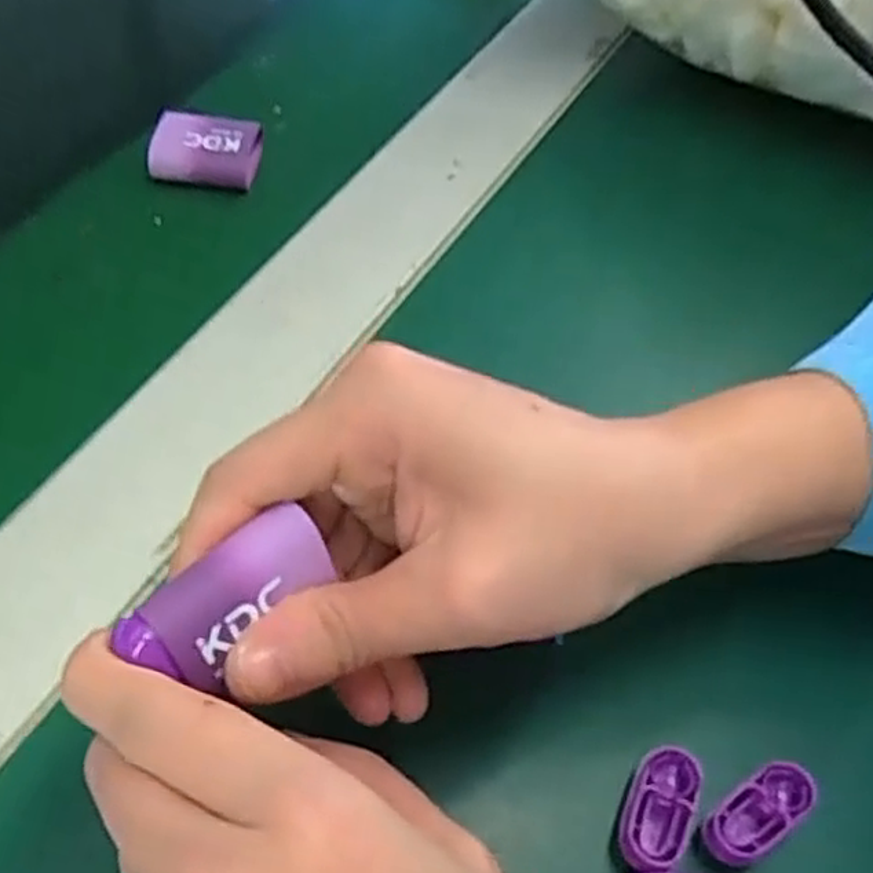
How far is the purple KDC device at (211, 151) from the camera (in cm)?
39.5
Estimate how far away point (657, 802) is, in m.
0.240
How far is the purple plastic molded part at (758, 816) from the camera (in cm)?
24.8
